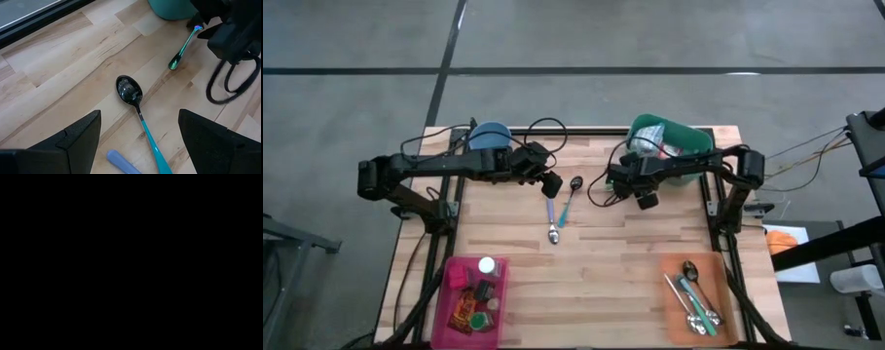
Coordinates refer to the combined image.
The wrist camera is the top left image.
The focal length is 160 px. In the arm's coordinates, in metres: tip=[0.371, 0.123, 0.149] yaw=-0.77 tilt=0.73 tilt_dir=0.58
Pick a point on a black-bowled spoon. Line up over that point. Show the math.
Black-bowled spoon: pixel (132, 94)
Spot straight below the gripper: (113, 134)
Error right in the picture: about 0.029 m
Error up in the picture: about 0.066 m
Picture right, in the arm's axes = (cos(yaw), sin(yaw)) = (cos(-0.77), sin(-0.77)) = (0.718, -0.696)
Picture up, in the arm's axes = (-sin(yaw), cos(yaw)) = (0.696, 0.718)
Move = error right * picture right + error up * picture up = 0.029 * (0.718, -0.696) + 0.066 * (0.696, 0.718) = (0.067, 0.027) m
Target = tip + move = (0.371, 0.123) + (0.067, 0.027) = (0.438, 0.150) m
Distance to move = sqrt(0.067^2 + 0.027^2) = 0.072 m
Lined up to begin with (within 0.02 m)? 0.072 >= 0.02, so no
